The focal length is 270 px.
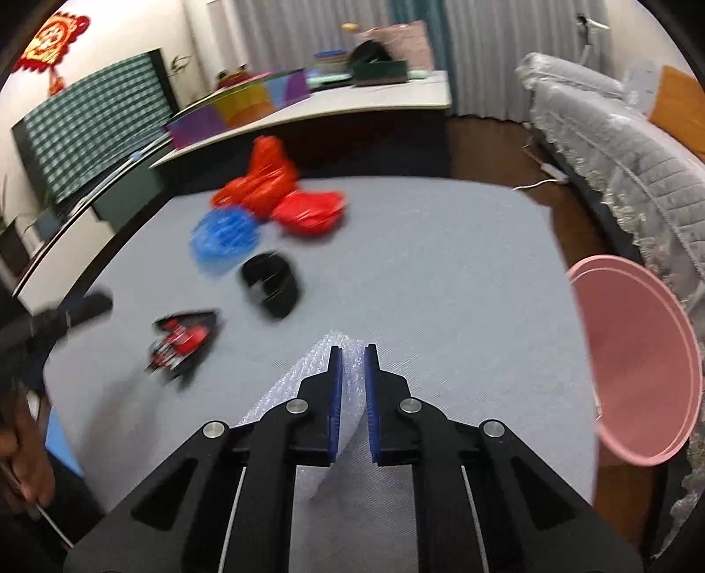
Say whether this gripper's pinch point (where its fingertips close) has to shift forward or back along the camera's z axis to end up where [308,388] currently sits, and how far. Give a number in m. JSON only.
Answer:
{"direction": "back", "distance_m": 0.040}

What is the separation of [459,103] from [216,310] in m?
2.139

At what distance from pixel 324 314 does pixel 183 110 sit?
493mm

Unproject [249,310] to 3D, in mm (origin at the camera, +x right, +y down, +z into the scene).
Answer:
(-88, 18, 219)

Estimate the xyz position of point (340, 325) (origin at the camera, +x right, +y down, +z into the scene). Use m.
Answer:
(-0.008, 0.025, 0.192)

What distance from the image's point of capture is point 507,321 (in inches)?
6.50

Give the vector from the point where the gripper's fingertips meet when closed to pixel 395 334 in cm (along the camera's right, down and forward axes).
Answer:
(2.8, -0.6, 5.0)

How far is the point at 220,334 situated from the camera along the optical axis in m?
0.207

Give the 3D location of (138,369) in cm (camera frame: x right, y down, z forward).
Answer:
(-20.7, 7.7, 19.3)

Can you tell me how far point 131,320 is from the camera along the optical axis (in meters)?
0.243

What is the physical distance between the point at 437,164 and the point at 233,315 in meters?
0.286

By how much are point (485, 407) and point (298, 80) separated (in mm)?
611

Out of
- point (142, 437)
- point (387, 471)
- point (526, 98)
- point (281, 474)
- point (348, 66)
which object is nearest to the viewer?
point (281, 474)

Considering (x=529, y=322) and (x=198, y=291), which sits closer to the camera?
(x=529, y=322)

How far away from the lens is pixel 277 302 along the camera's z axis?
0.197m

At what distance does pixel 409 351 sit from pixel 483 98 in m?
2.165

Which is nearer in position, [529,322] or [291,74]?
[529,322]

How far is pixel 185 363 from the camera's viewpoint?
17.8 centimetres

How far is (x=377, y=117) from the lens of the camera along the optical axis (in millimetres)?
275

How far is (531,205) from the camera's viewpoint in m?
0.252

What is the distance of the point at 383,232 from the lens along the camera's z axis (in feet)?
0.839

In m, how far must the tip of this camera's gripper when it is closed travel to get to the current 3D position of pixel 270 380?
0.075

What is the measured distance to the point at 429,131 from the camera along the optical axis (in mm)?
270

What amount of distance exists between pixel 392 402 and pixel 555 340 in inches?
5.49

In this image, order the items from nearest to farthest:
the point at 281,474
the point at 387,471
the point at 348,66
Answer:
the point at 281,474
the point at 387,471
the point at 348,66

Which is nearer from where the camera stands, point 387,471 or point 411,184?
point 387,471

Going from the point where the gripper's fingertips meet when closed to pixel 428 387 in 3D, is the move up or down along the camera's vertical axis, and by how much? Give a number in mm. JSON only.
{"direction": "down", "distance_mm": 21}
